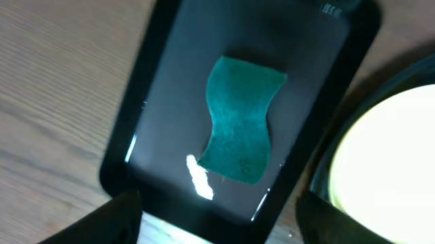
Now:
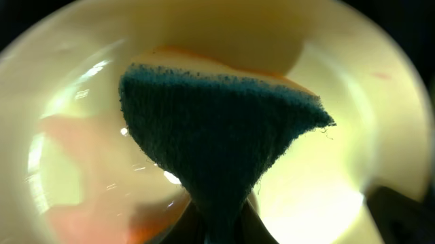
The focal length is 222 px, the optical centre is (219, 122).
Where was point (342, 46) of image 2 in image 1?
out of view
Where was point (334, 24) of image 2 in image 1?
out of view
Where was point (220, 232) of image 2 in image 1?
moved
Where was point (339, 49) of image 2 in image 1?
out of view
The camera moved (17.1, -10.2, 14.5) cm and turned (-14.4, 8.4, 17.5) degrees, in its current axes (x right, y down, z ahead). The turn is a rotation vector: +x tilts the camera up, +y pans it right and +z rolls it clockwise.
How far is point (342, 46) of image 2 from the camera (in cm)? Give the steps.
Match in image 1: out of view, so can't triangulate
Estimated depth: about 8.8 cm
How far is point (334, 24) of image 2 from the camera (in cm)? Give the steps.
Match in image 1: out of view, so can't triangulate
Estimated depth: about 8.3 cm
